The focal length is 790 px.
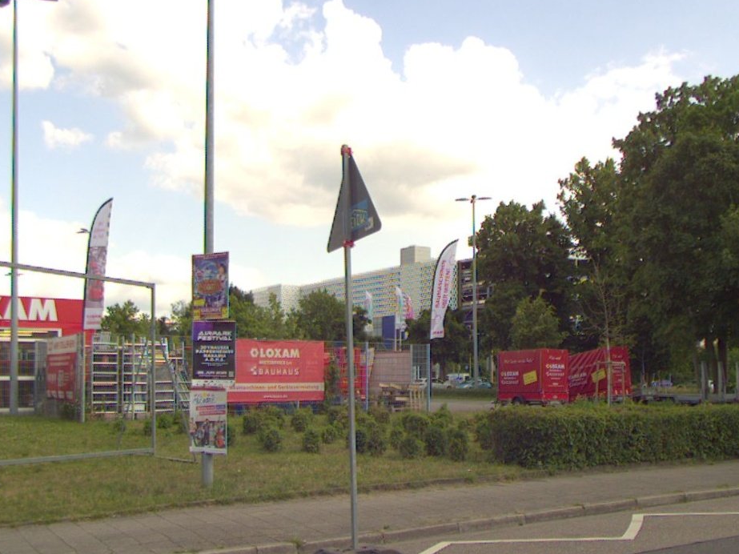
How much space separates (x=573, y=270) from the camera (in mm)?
79042

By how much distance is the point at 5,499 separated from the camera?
334 inches

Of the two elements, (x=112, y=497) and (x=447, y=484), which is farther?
(x=447, y=484)

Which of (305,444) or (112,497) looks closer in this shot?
(112,497)

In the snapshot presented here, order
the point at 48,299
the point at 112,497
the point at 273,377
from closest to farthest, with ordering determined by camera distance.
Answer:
the point at 112,497 < the point at 273,377 < the point at 48,299

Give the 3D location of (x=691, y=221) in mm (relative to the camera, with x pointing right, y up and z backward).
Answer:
(12708, 2045, -32315)

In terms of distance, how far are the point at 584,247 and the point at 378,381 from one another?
57415 millimetres

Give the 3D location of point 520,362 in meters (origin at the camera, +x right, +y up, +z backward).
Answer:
(5.86, -3.22, -30.89)

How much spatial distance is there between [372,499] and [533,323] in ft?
124

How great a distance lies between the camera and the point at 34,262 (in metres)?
12.0

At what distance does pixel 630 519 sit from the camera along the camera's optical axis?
8.33 metres

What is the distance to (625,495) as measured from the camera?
10.1 metres

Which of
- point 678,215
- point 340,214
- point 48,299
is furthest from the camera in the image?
point 678,215

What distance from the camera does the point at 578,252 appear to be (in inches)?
3109

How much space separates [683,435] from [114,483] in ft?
33.6

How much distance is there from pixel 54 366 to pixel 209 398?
514 inches

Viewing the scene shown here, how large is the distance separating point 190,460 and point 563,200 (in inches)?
2795

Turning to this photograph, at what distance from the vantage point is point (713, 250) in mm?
30786

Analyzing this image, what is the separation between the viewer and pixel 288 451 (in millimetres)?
13226

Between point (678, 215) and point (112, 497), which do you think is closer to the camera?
point (112, 497)

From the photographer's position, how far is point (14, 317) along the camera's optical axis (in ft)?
79.2

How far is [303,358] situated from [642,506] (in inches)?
595

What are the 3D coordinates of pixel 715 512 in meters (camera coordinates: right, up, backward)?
(3.83, -2.52, -8.72)
